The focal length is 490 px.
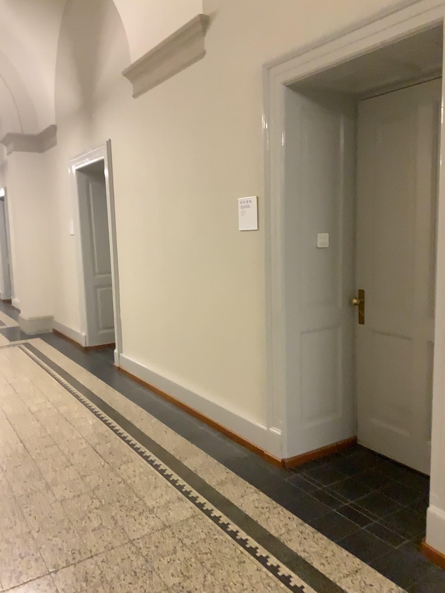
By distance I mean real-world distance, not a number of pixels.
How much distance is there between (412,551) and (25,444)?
2.68 metres

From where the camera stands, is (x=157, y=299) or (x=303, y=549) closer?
(x=303, y=549)

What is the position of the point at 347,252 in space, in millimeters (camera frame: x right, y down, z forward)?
(843, -251, 3303)

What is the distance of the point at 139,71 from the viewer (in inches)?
177

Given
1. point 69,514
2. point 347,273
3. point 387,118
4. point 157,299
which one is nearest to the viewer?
point 69,514

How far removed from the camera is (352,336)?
3.38 m

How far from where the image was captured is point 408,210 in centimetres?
298

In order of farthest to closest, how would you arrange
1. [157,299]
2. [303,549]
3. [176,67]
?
1. [157,299]
2. [176,67]
3. [303,549]

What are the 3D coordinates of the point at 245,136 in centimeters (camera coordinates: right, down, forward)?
(16, -102, 327)

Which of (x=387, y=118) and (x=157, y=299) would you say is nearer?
(x=387, y=118)

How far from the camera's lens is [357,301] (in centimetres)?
334

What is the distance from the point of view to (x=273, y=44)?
9.63 ft

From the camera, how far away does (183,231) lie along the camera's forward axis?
4.09 m

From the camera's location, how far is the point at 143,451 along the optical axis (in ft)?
11.3

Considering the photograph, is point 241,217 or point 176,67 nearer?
point 241,217

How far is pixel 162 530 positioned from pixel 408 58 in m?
2.70

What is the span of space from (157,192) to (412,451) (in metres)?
2.92

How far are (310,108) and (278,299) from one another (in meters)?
1.18

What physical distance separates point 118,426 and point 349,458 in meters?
1.79

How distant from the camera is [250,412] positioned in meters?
3.47

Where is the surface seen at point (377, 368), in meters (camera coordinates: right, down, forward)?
(1.04, 0.52, 3.29)

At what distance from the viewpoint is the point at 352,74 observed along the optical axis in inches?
107

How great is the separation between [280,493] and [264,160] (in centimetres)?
199
